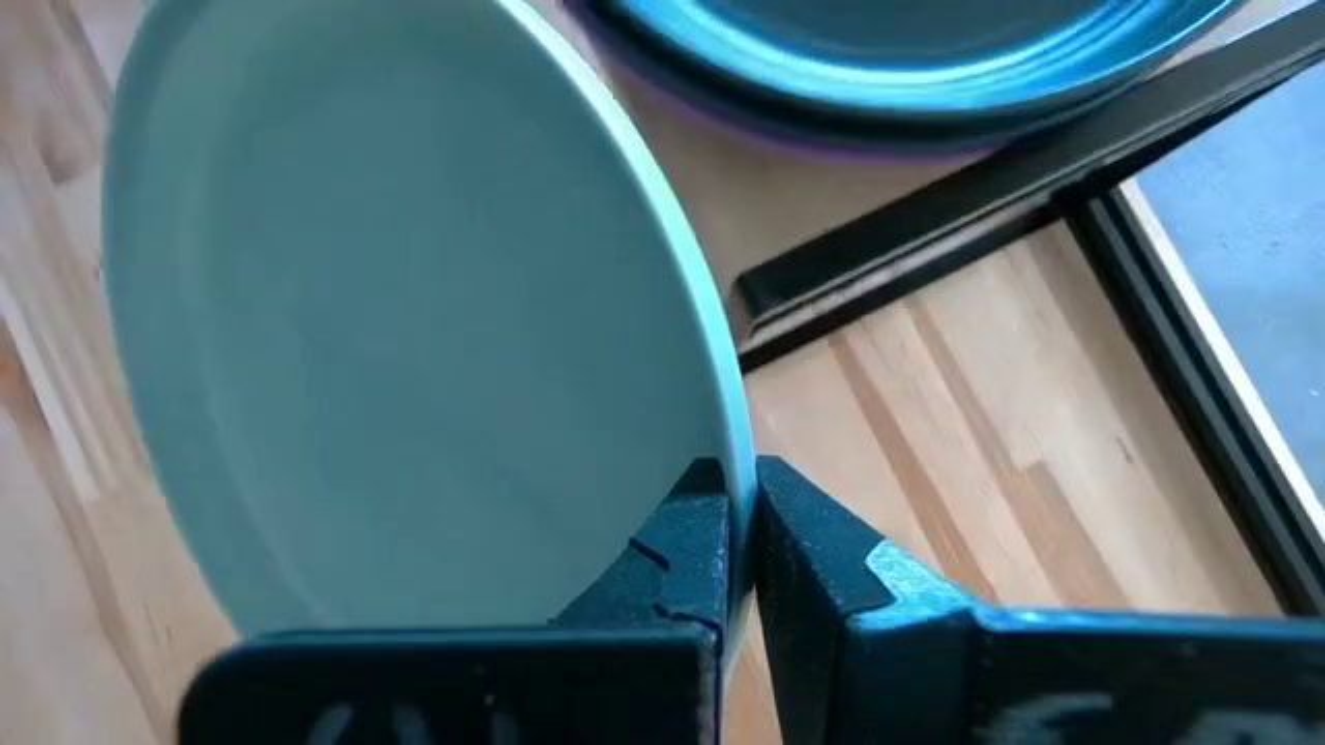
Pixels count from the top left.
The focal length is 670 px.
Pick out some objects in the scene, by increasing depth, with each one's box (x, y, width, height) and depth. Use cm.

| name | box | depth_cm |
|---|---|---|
| blue metallic plate | [586, 0, 656, 126] | 14.7 |
| black metal rack | [735, 2, 590, 613] | 15.9 |

